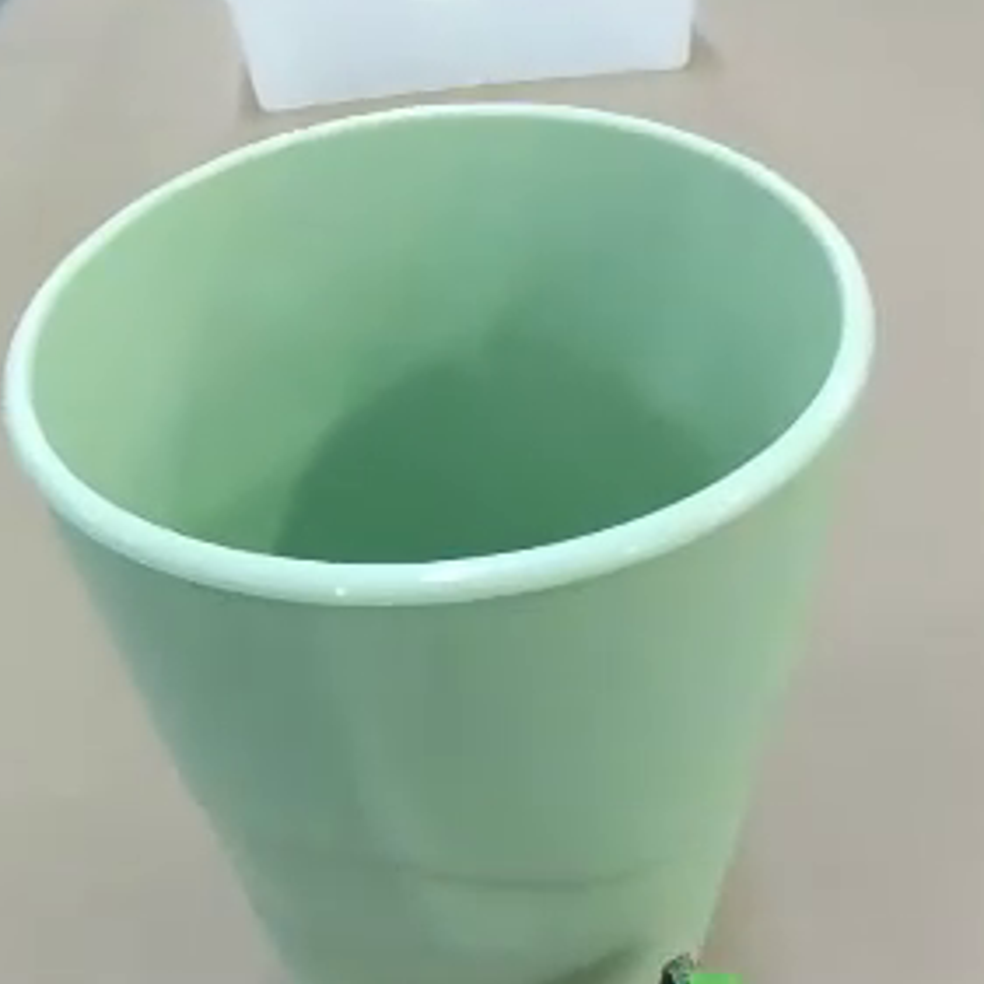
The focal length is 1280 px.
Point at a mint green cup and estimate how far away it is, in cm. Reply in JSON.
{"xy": [428, 421], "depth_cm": 17.6}
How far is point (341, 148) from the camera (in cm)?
15.1
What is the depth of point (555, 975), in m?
0.148
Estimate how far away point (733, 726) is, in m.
0.123
